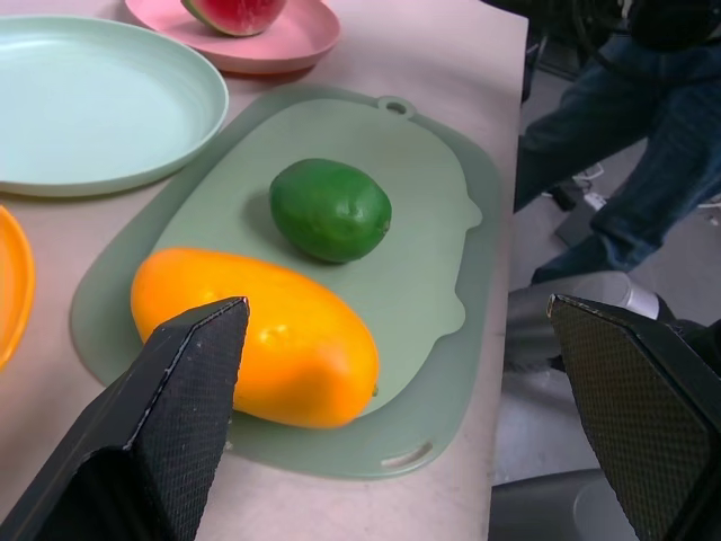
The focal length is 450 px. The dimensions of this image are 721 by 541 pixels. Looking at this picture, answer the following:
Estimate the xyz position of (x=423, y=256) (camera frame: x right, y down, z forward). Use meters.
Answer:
(0.034, -0.009, 0.240)

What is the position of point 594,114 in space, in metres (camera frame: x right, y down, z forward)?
(0.505, -0.344, 0.939)

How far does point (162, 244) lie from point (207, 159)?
0.072 metres

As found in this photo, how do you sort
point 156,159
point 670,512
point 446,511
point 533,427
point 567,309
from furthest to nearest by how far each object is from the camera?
point 533,427 → point 156,159 → point 446,511 → point 567,309 → point 670,512

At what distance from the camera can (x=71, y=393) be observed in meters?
0.155

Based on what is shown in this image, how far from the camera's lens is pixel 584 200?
1.591 meters

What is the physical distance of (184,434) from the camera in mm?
68

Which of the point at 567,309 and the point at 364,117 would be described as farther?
the point at 364,117

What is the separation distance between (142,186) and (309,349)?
0.151 m

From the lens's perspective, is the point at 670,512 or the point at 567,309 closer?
the point at 670,512

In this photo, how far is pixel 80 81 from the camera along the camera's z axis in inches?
10.99

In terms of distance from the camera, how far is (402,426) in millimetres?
176

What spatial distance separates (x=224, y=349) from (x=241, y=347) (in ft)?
0.042

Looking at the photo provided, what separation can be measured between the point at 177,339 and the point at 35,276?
0.154 metres

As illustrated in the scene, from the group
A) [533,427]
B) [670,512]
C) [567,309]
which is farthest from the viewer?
[533,427]

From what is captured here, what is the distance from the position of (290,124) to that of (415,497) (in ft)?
0.762

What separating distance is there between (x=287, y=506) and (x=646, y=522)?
111 mm

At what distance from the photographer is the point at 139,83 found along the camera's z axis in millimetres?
292

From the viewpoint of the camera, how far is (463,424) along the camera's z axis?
185 millimetres

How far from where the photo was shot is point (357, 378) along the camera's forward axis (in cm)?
14.9

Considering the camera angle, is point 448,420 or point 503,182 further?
point 503,182

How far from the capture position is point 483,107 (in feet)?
1.241

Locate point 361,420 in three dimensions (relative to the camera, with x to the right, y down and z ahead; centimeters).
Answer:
(0.0, 5.8, 17.4)
